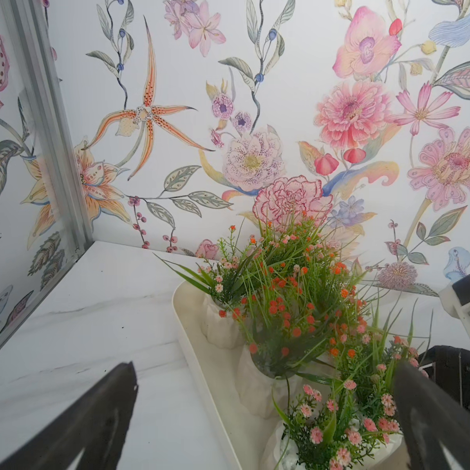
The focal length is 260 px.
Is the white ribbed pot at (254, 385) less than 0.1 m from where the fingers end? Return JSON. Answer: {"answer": false}
